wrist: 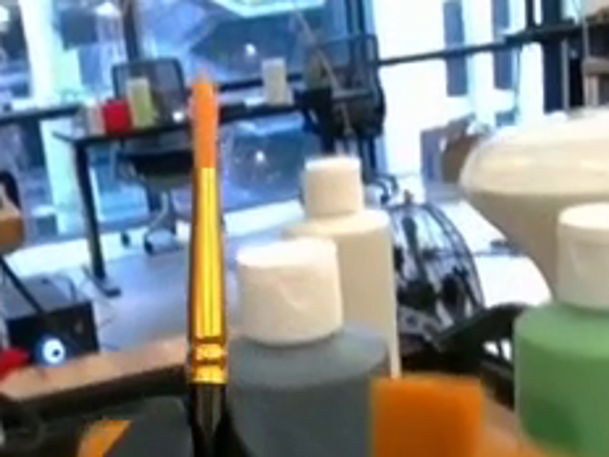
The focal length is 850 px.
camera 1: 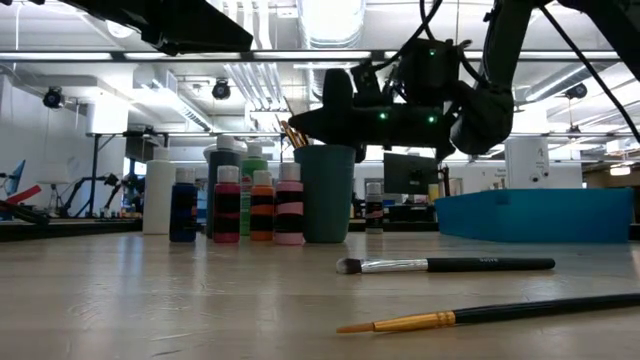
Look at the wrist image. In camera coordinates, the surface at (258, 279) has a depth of 22.3 centimetres.
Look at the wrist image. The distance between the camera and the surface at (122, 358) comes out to 62.3 centimetres.
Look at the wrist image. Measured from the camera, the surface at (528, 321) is 24.0 centimetres away.
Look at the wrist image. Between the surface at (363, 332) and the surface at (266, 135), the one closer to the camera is the surface at (363, 332).
